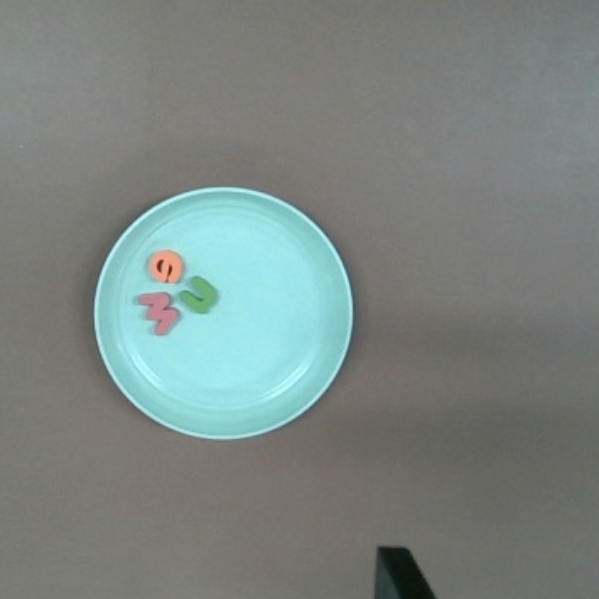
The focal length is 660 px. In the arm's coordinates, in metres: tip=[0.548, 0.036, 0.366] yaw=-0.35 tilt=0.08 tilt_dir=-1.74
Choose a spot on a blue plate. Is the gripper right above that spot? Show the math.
Blue plate: at (240, 366)
Spot straight below the gripper: (206, 309)
Error right in the image ≈ 0.027 m
Error up in the image ≈ -0.050 m
Image right, in the arm's axes = (cos(yaw), sin(yaw)) = (cos(-0.35), sin(-0.35)) = (0.939, -0.343)
Image up, in the arm's axes = (-sin(yaw), cos(yaw)) = (0.343, 0.939)
Move = error right * image right + error up * image up = 0.027 * (0.939, -0.343) + (-0.050) * (0.343, 0.939) = (0.008, -0.056) m
Goal = tip + move = (0.548, 0.036) + (0.008, -0.056) = (0.556, -0.020) m
Length of the move = sqrt(0.008^2 + (-0.056)^2) = 0.057 m
Lined up (within 0.02 m)? 0.057 >= 0.02, so no
